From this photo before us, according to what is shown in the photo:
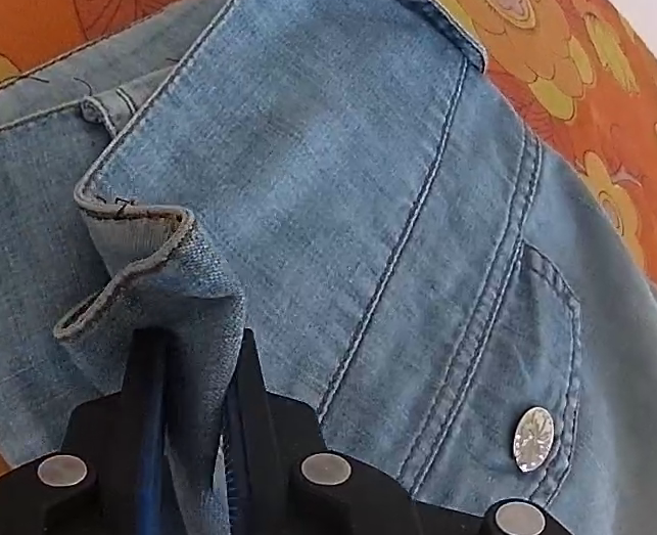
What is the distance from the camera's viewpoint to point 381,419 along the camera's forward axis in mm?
155

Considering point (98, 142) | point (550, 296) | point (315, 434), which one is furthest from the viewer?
point (550, 296)

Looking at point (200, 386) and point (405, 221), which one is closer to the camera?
point (200, 386)

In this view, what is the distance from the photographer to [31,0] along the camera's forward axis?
0.163 m

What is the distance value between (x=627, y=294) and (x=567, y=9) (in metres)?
0.270

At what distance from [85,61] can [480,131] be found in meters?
0.125

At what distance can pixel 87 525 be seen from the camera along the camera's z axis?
0.071 metres

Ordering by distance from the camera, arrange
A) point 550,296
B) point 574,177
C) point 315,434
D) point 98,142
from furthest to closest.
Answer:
point 574,177
point 550,296
point 98,142
point 315,434

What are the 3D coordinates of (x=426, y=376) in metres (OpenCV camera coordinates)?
(0.027, 0.029, 0.166)

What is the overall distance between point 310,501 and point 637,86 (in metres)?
0.450

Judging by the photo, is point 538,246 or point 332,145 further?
point 538,246

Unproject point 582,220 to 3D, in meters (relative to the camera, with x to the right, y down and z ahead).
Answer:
(0.094, -0.014, 0.216)

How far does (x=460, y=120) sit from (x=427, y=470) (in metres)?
0.106

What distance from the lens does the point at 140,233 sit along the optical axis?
0.371 ft

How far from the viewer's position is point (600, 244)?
0.215 meters

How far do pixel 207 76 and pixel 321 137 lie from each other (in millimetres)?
35

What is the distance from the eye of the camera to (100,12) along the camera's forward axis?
0.580ft

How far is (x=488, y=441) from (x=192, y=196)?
0.349ft

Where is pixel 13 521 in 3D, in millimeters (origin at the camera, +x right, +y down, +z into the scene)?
(-36, 32, 65)

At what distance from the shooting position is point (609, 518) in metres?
0.197

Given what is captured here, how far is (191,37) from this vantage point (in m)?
0.159

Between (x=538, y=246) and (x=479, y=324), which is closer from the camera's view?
(x=479, y=324)

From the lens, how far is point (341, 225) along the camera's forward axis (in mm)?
163
